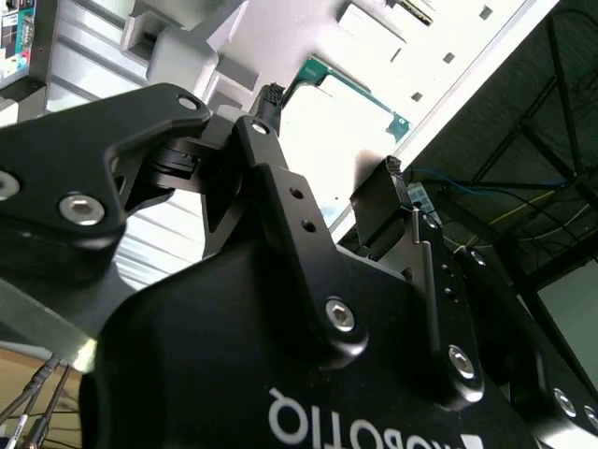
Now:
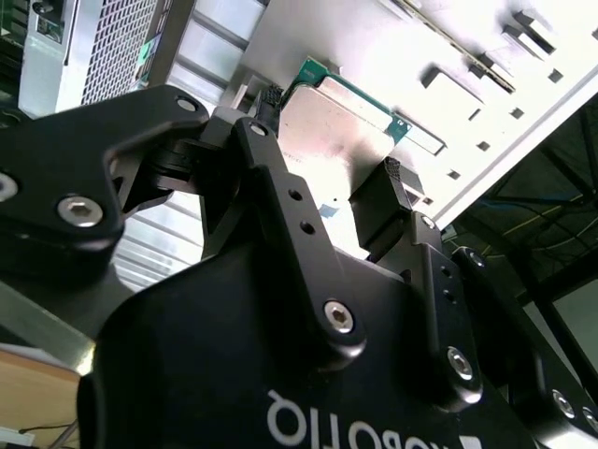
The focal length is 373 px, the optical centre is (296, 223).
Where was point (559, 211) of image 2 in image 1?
[546, 200]
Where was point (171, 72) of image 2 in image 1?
[61, 7]
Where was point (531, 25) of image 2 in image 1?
out of view
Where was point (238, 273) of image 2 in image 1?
on the gripper
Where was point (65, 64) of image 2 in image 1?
out of view
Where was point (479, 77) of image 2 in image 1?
[395, 5]
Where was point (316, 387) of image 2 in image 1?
on the gripper
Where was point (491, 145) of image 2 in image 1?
[426, 94]
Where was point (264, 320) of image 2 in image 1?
on the gripper
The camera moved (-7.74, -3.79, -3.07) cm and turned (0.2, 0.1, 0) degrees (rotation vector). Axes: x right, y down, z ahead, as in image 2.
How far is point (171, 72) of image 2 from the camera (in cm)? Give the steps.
Match in image 1: (61, 7)
Lens distortion: small
With the camera's turn undone = (61, 7) rotated by (-0.2, -0.1, 0) degrees = (61, 8)
Parallax in x = 61 - 171 = -110 px
Pixels from centre = 61 - 296 = -235 px
Depth = (focal length * move right - pixels from centre * move ahead) / parallax = (373 * (-7.74) - (-235) * (-3.07)) / (-110) = (-2887.02 - 721.45) / (-110) = -3608.47 / (-110) = 32.8 cm
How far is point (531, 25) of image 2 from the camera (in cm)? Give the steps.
Match in image 1: out of view, so can't triangulate
Depth: about 26.9 cm
